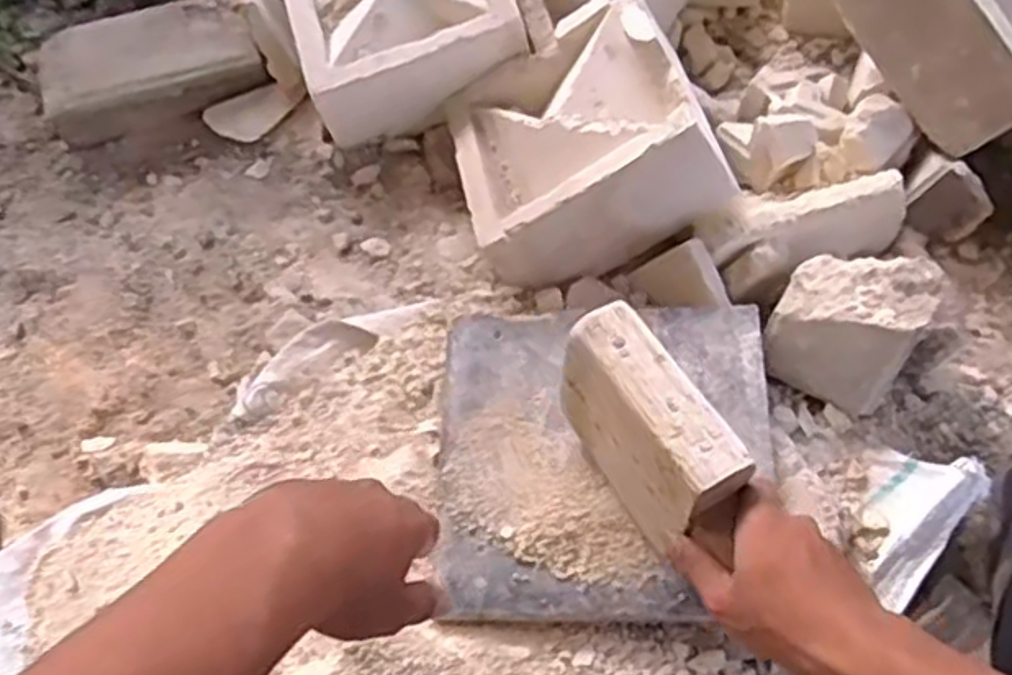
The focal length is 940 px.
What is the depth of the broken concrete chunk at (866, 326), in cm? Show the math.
Endpoints: (922, 255), (838, 408)
Actual size ~ 14.0 cm
Size in pixels = sqrt((922 - 838)**2 + (408 - 255)**2) = 175 px
Depth = focal length * actual size / size in pixels = 940 * 14.0 / 175 = 75.2 cm
